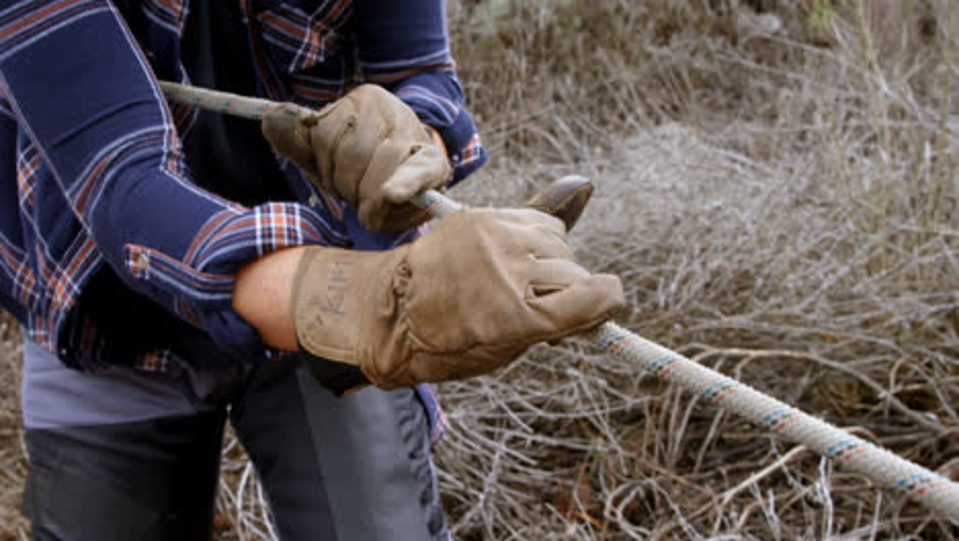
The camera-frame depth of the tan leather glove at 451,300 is 763 mm.
